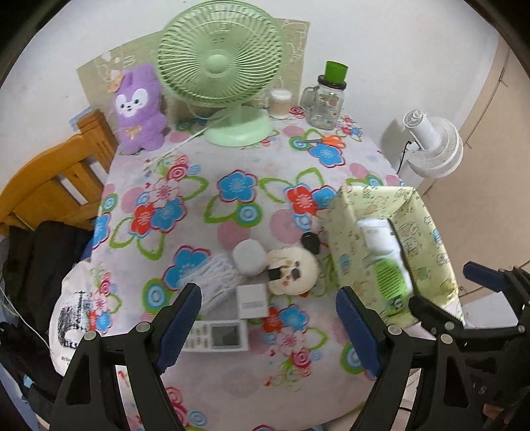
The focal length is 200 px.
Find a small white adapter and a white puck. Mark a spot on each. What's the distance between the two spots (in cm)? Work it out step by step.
Small white adapter: at (252, 301), depth ≈ 25.6 cm
White puck: at (248, 257), depth ≈ 28.9 cm
Difference across the image ≈ 5.5 cm
Depth difference = 28.9 - 25.6 = 3.3 cm
Total distance = √(difference across the image² + depth difference²) = √(5.5² + 3.3²) = 6.4 cm
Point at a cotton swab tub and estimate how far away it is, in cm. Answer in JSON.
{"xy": [280, 103], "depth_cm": 44.8}
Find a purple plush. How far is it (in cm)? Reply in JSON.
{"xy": [139, 109], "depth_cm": 33.0}
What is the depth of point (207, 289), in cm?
26.4
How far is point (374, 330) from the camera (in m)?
0.072
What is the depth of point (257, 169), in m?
0.396
